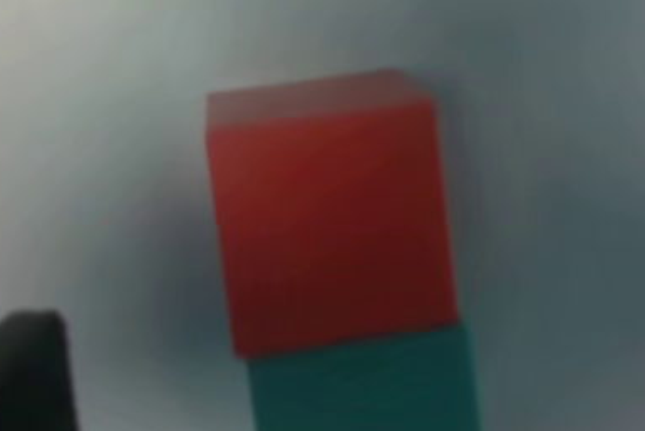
<question>Is the red block at (327, 208) beyond where the jaws end up after a 130 mm advance along their pointing direction?</question>
<answer>no</answer>
